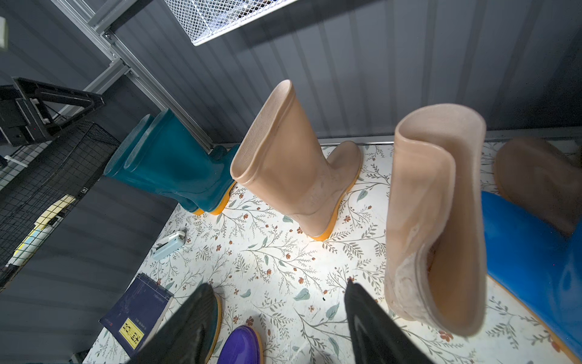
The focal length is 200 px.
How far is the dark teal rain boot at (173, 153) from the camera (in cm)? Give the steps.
True size ≈ 26.0 cm
Opposite edges: (141, 137), (233, 185)
Apparent size = sqrt((233 - 141)^2 + (185 - 137)^2) = 104 px
Depth = focal length * true size / apparent size = 200 * 26.0 / 104 = 50.0 cm
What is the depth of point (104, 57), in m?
0.613
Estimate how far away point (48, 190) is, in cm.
45.5
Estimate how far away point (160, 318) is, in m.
0.505
